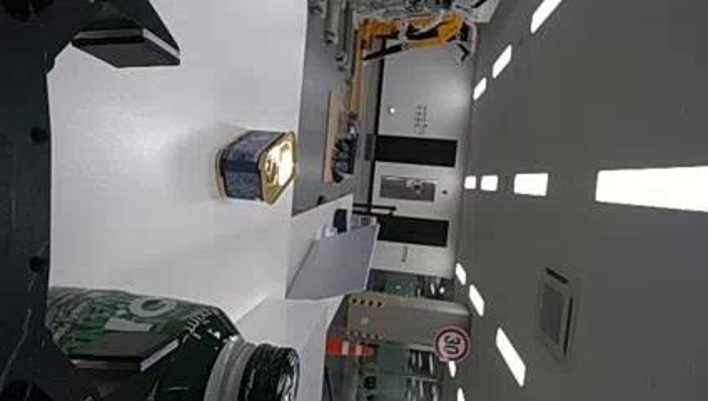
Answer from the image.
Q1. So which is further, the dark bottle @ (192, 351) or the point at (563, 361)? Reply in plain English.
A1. The point at (563, 361) lies farther out.

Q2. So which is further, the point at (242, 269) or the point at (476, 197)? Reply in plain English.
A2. The point at (476, 197) lies farther out.

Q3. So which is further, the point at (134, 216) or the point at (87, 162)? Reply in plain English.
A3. The point at (134, 216) lies farther out.

